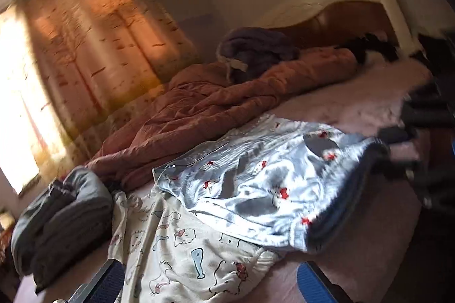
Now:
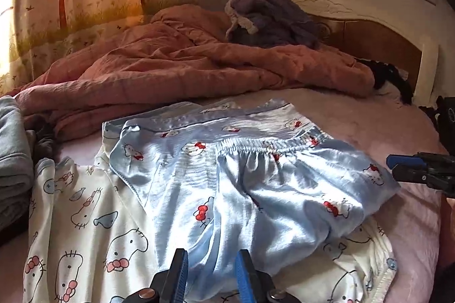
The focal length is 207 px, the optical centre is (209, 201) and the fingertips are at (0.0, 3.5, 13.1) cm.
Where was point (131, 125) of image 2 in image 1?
[169, 165]
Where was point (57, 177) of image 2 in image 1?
[128, 206]
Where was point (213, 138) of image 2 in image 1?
[219, 156]
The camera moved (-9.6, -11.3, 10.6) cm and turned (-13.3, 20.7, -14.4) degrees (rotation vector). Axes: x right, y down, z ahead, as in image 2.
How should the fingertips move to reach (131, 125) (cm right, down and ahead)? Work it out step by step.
Match in image 1: (169, 165)
Lens distortion: too large to triangulate
Depth ~ 27.6 cm
Right of the camera ~ -11.6 cm
Down from the camera ~ -11.3 cm
Offset = (right, down, depth) - fingertips = (-11.6, -11.3, 27.6) - (0.0, 3.5, 13.1) = (-11.6, -14.8, 14.5) cm
Would the fingertips close on that exact spot? no
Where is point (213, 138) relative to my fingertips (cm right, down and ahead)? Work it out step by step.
Match in image 1: (219, 156)
Lens distortion: small
Corrected for the turn = (219, 156) rotated by (13.3, -20.7, 14.4) degrees = (159, 93)
Parallax in x = 159 - 213 = -54 px
Pixels from centre = 159 - 209 = -50 px
Depth = (focal length * move right - pixels from centre * move ahead) / parallax = (207 * (-9.6) - (-50) * 10.6) / (-54) = (-1987.2 - (-530)) / (-54) = -1457.2 / (-54) = 27.0 cm
Right of the camera ~ 0.6 cm
Down from the camera ~ -8.5 cm
Offset = (right, down, depth) - fingertips = (0.6, -8.5, 27.0) - (0.0, 3.5, 13.1) = (0.6, -12.0, 13.9) cm
Would the fingertips close on that exact spot? no
